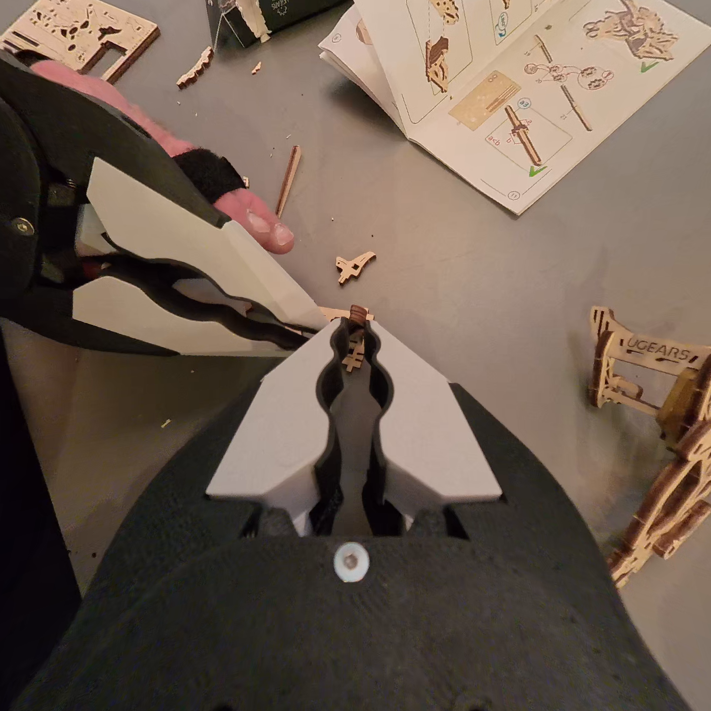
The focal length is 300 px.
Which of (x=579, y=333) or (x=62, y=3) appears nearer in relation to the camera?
(x=579, y=333)

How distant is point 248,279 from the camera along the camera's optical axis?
0.12m

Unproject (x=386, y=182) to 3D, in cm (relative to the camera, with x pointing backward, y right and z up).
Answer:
(-18.9, 2.0, 11.0)

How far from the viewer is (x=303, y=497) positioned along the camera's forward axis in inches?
2.73

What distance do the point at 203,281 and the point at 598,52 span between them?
0.910 ft

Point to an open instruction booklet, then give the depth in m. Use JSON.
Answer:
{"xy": [500, 96], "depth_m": 0.185}

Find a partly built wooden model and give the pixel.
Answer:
[654,404]

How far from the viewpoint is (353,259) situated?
0.579 ft

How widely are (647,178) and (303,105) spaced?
0.22 m

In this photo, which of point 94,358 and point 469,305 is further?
point 94,358

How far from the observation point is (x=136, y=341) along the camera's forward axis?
0.13 m

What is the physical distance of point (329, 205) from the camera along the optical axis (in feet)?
0.63

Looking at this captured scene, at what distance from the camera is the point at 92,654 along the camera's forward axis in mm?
40

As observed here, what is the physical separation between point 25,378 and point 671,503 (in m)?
0.35

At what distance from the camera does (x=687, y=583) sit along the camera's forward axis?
0.12m

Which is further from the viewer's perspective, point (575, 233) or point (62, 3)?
point (62, 3)

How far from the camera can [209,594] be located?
0.149 ft

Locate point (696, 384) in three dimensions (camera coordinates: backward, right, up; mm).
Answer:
(-102, 116, -10)

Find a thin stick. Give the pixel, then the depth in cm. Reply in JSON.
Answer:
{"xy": [288, 180], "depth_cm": 19.6}

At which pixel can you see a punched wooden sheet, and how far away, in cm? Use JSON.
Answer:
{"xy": [77, 34], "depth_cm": 27.1}

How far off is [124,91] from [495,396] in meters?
0.37
